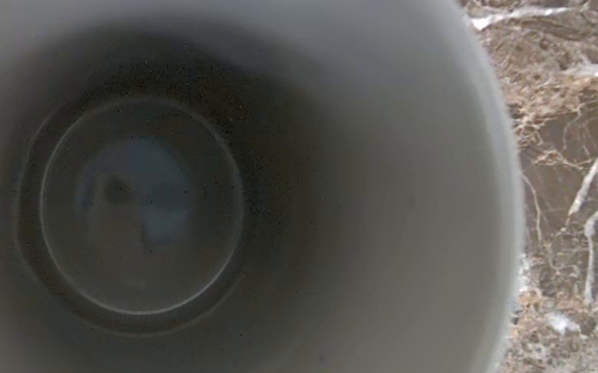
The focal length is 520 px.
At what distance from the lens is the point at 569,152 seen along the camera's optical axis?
23.1cm

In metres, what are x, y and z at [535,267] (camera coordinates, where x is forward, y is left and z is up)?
(0.225, -0.088, -0.029)

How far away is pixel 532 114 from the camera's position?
225 mm

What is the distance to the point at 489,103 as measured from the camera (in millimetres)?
71

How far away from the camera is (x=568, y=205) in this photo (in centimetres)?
23.1

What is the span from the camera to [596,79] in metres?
0.237

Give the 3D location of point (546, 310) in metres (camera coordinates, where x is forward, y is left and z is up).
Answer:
(0.227, -0.093, -0.045)

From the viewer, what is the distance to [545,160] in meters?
0.227

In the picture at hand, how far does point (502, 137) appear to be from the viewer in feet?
0.233

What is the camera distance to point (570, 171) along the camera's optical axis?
23.2 centimetres

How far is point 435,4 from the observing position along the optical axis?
7.0 cm
